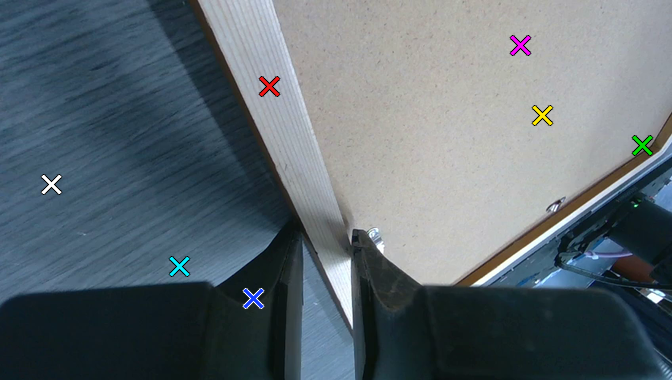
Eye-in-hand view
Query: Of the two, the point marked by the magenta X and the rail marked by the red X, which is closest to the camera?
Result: That's the rail marked by the red X.
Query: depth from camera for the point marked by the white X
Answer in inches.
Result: 3.6 inches from the camera.
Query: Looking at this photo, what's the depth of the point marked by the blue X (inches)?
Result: Looks like 2.7 inches.
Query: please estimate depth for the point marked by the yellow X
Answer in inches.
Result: I'd estimate 7.2 inches.
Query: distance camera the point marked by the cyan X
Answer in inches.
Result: Around 5.2 inches.
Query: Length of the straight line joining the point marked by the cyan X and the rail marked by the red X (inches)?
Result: Around 3.2 inches, point to point.
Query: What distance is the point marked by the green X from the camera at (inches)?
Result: Maybe 11.8 inches.
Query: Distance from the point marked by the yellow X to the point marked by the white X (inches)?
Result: Around 8.4 inches, point to point.
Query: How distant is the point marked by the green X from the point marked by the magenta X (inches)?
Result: Somewhere around 9.9 inches.
